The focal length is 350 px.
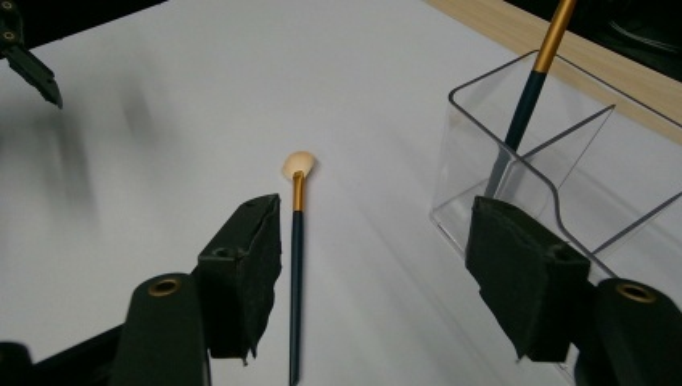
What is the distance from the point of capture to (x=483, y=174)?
15.8 centimetres

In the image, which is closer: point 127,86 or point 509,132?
point 509,132

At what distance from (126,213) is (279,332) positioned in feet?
0.527

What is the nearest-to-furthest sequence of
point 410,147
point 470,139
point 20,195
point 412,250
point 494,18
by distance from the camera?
point 470,139, point 412,250, point 410,147, point 20,195, point 494,18

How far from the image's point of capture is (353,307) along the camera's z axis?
0.206 meters

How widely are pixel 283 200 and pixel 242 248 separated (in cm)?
18.7

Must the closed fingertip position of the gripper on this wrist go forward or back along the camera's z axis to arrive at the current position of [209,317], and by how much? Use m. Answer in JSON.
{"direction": "back", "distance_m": 0.042}

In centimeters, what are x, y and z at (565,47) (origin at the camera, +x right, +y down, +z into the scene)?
(23.4, -15.2, 36.1)

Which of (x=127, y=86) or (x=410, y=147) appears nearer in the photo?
(x=410, y=147)

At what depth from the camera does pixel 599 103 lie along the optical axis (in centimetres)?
15.7

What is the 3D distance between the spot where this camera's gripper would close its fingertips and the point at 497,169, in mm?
69

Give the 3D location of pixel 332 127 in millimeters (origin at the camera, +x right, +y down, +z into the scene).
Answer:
(-7, -55, 294)

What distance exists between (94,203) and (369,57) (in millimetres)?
276

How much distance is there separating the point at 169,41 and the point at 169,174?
21.3 centimetres

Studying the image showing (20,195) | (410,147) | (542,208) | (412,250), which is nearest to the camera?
(542,208)

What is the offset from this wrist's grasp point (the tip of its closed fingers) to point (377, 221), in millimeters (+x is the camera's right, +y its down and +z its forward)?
(16, 13, 125)

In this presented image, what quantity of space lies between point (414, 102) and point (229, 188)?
0.170m

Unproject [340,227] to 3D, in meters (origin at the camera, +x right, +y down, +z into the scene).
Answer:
(0.000, 0.024, 0.238)

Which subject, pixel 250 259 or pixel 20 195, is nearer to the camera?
pixel 250 259

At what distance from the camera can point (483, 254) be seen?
9.1 cm

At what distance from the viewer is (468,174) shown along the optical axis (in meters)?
0.169

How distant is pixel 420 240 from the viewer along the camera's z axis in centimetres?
22.6

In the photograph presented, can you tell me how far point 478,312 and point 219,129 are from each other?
25.2cm

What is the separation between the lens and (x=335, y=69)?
339mm

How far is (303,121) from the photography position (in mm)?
303

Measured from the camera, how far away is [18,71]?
0.240 m

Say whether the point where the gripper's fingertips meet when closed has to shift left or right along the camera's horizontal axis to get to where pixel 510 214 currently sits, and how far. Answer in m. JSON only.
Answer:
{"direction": "right", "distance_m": 0.033}
